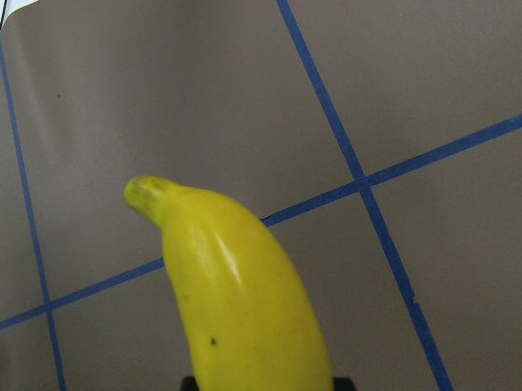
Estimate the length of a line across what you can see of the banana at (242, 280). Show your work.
Physical size ≈ 3.7 cm
Endpoints: (178, 306), (290, 261)
Apparent size = √((290 - 178)² + (306 - 261)²) = 121 px
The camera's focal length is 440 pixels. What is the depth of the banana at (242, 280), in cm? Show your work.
Distance = focal length · physical size / apparent size = 440 · 3.7 / 121 = 13.5 cm
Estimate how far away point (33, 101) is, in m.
0.596
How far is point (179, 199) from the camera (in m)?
0.157
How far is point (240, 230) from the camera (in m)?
0.139
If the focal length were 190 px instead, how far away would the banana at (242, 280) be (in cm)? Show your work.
Distance = focal length · physical size / apparent size = 190 · 3.7 / 121 = 5.8 cm
